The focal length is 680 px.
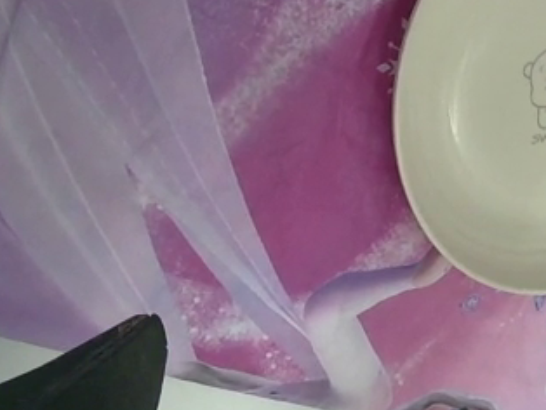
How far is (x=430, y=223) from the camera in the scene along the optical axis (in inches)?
12.31

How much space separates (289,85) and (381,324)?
0.434ft

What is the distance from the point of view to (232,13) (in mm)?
272

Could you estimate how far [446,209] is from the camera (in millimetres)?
323

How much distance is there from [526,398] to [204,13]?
28.8 cm

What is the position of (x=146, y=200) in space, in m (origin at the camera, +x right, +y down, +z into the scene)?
(-0.051, -0.001, 0.289)

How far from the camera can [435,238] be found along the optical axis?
31.1cm

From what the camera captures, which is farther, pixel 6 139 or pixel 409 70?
pixel 409 70

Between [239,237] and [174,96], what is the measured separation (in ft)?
0.222

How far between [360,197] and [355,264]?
0.035m

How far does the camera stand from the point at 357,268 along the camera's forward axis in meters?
0.327

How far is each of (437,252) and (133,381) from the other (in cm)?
23.1

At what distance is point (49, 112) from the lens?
0.267m

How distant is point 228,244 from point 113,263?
0.161ft

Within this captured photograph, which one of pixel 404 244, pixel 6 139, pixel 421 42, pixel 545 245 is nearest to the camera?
pixel 6 139

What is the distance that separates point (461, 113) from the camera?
0.310 meters

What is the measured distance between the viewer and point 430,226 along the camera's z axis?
1.021 ft

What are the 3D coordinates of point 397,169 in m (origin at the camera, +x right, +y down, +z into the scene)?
(0.058, -0.016, 0.315)

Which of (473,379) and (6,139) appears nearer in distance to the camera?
(6,139)

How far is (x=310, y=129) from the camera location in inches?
11.70

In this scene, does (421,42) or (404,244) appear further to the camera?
(404,244)

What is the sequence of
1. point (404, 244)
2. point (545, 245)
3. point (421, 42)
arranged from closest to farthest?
point (421, 42) < point (404, 244) < point (545, 245)

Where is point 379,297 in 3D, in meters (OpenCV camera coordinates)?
(0.054, 0.047, 0.337)
